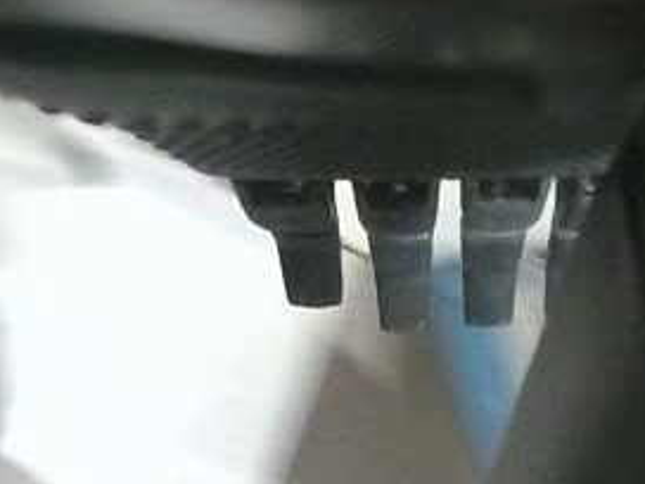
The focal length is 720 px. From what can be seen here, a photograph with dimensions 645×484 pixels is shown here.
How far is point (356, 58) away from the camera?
0.200 feet

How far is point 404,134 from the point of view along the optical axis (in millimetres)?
71

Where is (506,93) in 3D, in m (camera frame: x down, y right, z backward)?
(-0.012, 0.015, -0.060)

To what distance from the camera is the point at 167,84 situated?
0.07m

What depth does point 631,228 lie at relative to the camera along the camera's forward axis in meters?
0.05

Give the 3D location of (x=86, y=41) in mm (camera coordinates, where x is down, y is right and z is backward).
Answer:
(-15, -17, -66)

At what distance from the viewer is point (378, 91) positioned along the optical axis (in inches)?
2.52

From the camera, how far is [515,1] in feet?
0.17

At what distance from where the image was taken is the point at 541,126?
0.210 ft

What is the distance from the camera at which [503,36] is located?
0.06 meters

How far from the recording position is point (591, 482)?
51mm

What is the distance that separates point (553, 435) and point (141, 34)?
0.04 m

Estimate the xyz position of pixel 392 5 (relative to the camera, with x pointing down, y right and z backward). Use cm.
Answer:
(-1.6, 0.5, -5.6)
